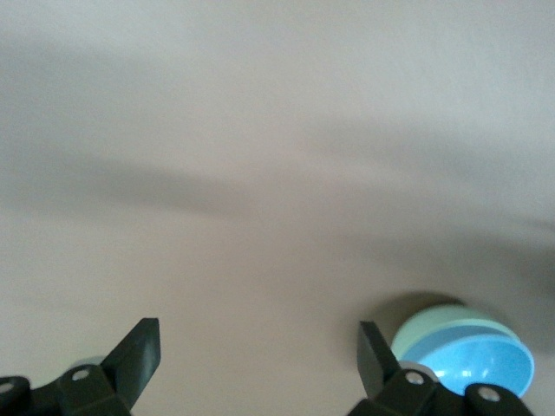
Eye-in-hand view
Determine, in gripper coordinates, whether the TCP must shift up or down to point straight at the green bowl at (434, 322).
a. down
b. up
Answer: a
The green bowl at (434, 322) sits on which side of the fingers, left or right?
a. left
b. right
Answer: b
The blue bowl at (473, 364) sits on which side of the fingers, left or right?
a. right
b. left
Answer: a
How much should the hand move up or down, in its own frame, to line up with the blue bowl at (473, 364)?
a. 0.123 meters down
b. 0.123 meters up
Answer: a
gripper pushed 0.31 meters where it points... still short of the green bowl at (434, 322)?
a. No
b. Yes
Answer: a
